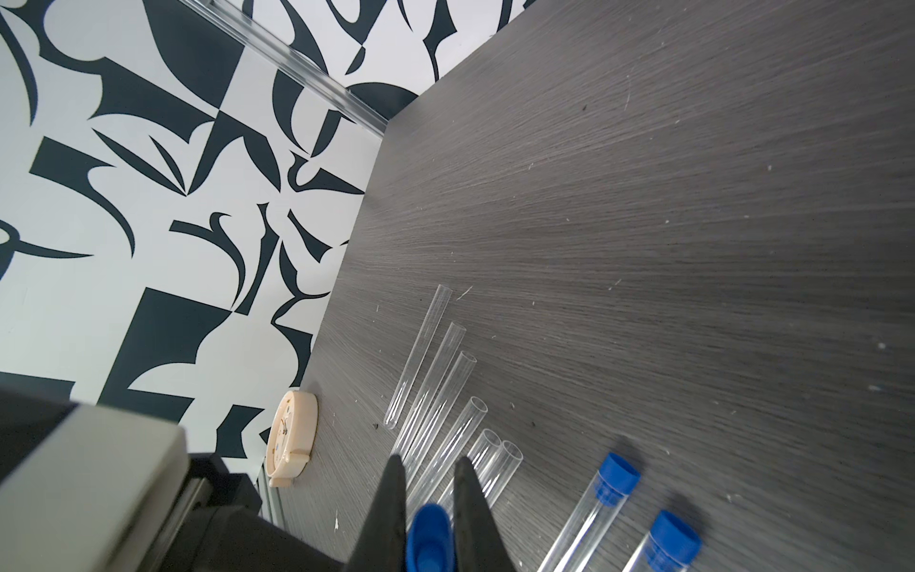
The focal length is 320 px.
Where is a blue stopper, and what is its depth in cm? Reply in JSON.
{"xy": [621, 477], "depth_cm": 15.6}
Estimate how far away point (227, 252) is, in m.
0.617
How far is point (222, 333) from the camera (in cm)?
62.2
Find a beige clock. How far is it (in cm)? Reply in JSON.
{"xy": [290, 442], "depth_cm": 48.6}
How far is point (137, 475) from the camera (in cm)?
6.4
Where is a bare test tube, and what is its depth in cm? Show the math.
Pixel: (443, 292)
Edge pixels: (386, 428), (446, 286)
Size in pixels = sqrt((446 - 386)**2 + (428 - 286)**2) = 154 px
True size ~ 16.2 cm
Distance from the camera = focal length * true size / size in pixels = 320 * 16.2 / 154 = 33.7 cm
